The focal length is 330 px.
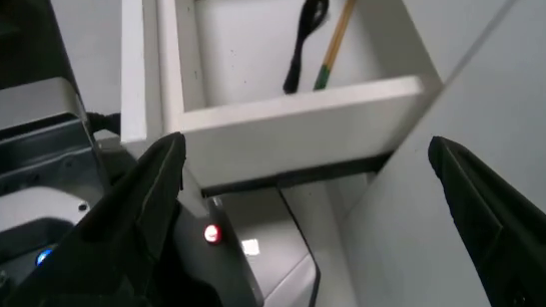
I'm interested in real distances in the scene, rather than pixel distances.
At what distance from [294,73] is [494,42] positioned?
0.268 meters

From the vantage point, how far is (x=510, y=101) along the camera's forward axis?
6.91 inches

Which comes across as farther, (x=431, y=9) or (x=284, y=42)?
(x=284, y=42)

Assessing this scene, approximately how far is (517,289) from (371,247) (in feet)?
1.284

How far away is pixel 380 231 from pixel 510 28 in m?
0.289

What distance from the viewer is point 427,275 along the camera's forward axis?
305mm

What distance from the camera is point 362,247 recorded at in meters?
0.490

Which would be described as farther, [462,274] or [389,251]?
[389,251]

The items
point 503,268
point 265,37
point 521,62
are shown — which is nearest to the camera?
point 503,268

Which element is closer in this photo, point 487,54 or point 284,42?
point 487,54

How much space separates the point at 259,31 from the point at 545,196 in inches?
15.69

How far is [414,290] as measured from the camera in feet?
1.104

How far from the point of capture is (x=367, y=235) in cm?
46.1

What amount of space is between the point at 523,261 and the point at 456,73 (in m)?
0.176

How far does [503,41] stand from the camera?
0.570ft

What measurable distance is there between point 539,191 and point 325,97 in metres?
0.144

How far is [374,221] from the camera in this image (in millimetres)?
421

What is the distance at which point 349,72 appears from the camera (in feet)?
1.399

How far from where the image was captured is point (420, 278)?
32.0 centimetres

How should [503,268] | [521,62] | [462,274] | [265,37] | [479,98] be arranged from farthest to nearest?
[265,37], [462,274], [479,98], [521,62], [503,268]

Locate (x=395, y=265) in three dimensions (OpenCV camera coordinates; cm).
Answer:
(14.3, 13.1, 37.6)

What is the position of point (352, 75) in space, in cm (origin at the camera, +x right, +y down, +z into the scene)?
(10.4, -10.2, 42.5)

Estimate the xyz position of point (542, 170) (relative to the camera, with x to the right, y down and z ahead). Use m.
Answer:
(0.140, 0.009, 0.163)
